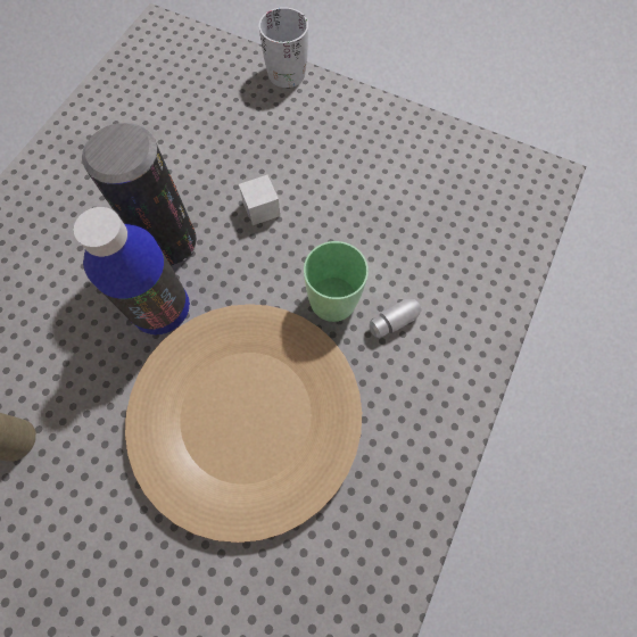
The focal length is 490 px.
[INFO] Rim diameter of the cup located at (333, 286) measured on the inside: 4.9 centimeters
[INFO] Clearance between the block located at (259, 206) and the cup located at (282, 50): 13.5 centimeters
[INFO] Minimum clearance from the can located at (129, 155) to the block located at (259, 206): 5.4 centimeters
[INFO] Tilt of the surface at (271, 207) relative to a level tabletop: 89 degrees
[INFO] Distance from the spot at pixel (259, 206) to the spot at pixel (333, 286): 10.1 centimeters
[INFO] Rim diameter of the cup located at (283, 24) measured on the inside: 4.7 centimeters
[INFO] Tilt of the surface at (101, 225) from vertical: 90 degrees
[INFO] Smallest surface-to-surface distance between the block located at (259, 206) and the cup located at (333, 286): 7.9 centimeters
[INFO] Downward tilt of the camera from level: 69 degrees
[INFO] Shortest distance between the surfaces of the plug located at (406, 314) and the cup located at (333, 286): 1.8 centimeters
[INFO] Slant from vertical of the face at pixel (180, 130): 90 degrees
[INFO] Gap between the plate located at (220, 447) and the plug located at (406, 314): 3.4 centimeters
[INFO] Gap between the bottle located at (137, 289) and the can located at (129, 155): 1.2 centimeters
